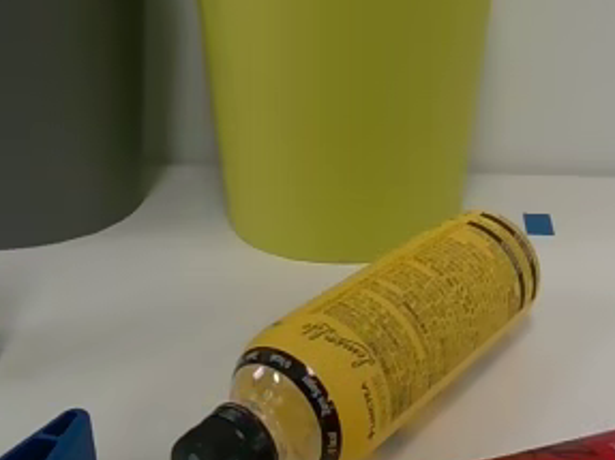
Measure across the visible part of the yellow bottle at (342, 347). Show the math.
Physical size ≈ 6.0 cm
Endpoints: (311, 300), (397, 429)
Apparent size = sqrt((397 - 311)^2 + (429 - 300)^2) = 155 px
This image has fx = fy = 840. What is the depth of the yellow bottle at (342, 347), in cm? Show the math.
Depth = focal length * physical size / apparent size = 840 * 6.0 / 155 = 32.5 cm
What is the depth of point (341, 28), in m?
0.455
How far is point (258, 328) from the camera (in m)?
0.441
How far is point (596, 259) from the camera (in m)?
0.529
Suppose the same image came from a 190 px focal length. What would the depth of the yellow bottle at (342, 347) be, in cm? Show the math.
Depth = focal length * physical size / apparent size = 190 * 6.0 / 155 = 7.4 cm
